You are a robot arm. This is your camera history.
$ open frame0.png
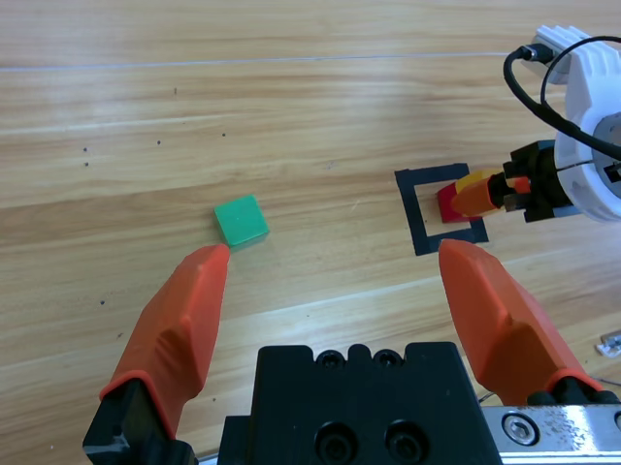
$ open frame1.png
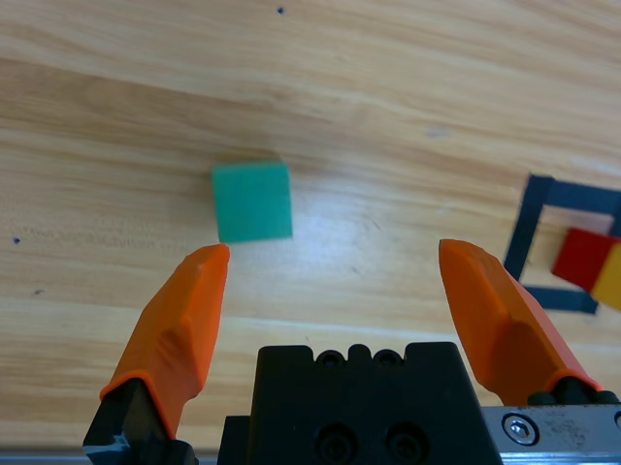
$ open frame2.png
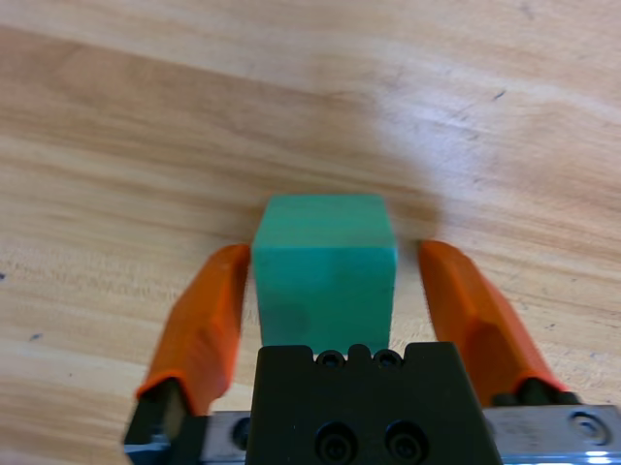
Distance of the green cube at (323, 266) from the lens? approximately 10.4 cm
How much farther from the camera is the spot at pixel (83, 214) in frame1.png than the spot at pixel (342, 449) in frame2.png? 16.3 cm
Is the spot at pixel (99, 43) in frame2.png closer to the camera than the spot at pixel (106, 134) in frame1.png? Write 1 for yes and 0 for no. 1
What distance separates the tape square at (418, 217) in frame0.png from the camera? approximately 44.5 cm
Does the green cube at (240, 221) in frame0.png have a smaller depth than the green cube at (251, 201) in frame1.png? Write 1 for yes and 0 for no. 0
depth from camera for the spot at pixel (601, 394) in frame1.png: approximately 7.9 cm
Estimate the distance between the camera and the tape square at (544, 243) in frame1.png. approximately 28.6 cm
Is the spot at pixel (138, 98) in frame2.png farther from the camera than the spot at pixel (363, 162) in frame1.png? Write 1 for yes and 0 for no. 0
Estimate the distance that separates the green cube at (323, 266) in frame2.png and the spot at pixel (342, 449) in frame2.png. approximately 4.8 cm
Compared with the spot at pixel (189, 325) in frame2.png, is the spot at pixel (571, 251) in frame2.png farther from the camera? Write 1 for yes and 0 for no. 1
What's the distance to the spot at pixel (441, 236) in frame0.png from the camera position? approximately 44.6 cm
